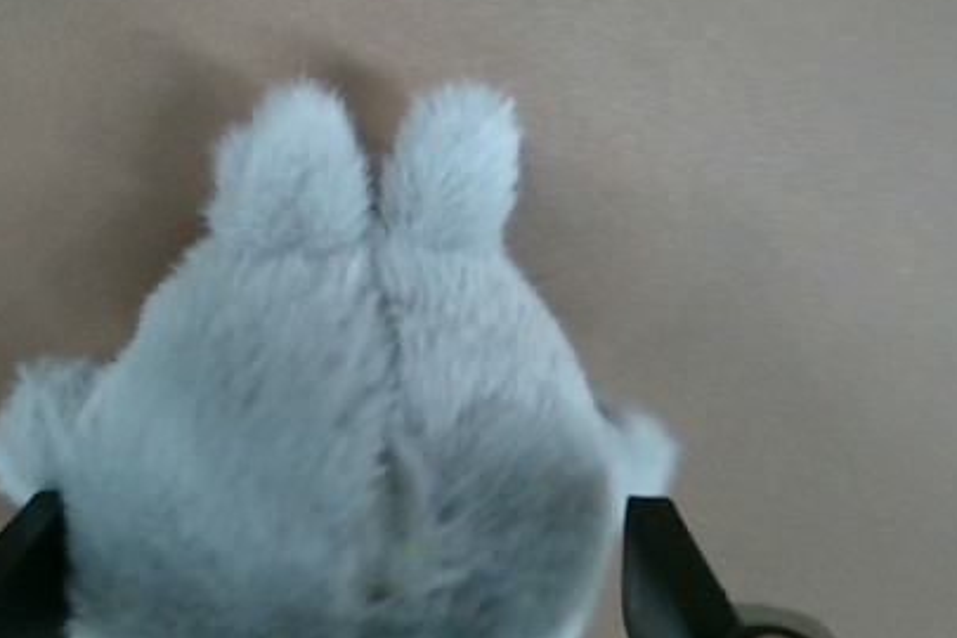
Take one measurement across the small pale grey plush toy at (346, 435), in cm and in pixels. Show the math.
True size ≈ 8.2 cm
Edges: (72, 574), (557, 329)
Size in the image = √((557 − 72)² + (574 − 329)²) = 543 px
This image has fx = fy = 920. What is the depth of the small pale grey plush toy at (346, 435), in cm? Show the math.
Depth = focal length × true size / size in the image = 920 × 8.2 / 543 = 13.9 cm
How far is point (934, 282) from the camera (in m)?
0.204
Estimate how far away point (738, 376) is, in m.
0.199
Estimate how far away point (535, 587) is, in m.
0.134
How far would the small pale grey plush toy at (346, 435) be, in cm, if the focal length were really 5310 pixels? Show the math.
Depth = focal length × true size / size in the image = 5310 × 8.2 / 543 = 80.2 cm
